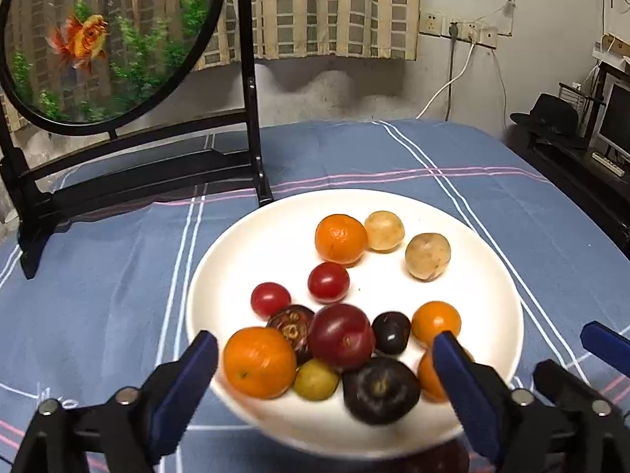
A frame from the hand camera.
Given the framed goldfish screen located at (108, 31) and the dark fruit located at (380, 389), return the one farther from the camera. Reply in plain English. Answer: I'd go with the framed goldfish screen.
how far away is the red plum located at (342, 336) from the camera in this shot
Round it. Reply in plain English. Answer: 16 cm.
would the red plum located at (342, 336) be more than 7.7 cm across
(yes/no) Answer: no
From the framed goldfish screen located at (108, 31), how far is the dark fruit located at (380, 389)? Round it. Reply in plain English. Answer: My estimate is 40 cm.
